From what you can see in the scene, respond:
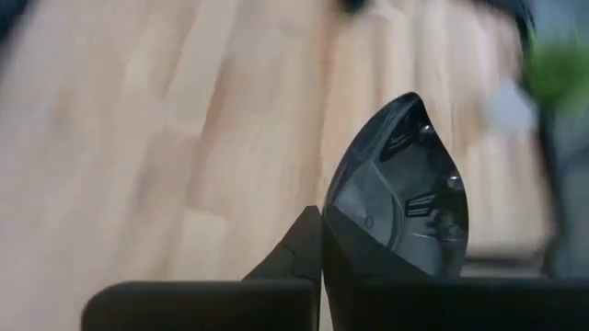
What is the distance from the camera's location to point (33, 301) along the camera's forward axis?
0.233 m

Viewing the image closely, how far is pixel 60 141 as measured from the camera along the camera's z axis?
0.271 metres

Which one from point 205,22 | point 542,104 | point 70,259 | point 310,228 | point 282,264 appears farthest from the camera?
point 542,104

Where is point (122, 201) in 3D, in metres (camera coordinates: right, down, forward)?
(-0.156, 0.032, 0.274)

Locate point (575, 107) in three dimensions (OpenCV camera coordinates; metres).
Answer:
(0.361, -0.077, 0.377)

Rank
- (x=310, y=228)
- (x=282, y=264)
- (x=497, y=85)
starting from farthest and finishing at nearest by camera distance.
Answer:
(x=497, y=85) → (x=310, y=228) → (x=282, y=264)

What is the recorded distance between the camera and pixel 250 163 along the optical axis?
12.84 inches

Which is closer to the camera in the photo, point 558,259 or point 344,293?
point 344,293

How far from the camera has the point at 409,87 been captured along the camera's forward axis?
0.443m

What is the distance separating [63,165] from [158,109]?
0.099m

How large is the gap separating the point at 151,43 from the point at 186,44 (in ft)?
0.121

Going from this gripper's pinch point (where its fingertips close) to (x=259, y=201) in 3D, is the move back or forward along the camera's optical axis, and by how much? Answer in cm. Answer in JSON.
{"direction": "forward", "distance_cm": 20.8}

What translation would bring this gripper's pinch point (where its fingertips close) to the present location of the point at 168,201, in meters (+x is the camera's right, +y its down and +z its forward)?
(-0.129, 0.015, 0.178)

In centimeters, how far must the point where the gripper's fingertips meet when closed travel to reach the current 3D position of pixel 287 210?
21.8

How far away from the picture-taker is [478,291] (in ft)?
0.116

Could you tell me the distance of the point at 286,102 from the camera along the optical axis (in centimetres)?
36.4

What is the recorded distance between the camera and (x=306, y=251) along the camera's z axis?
0.070 meters

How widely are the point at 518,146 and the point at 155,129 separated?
0.546 metres

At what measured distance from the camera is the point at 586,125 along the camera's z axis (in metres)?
0.505

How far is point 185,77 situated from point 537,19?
27.13 inches

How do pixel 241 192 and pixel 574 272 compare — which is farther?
pixel 574 272

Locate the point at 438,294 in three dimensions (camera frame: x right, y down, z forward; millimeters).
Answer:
(18, 16, 36)

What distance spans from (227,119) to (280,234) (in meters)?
0.139

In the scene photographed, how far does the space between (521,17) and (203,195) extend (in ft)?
2.279

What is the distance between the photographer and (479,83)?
0.503m

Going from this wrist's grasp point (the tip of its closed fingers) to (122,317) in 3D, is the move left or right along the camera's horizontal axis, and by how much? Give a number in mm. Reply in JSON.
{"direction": "left", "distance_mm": 31}

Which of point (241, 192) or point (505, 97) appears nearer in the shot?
point (241, 192)
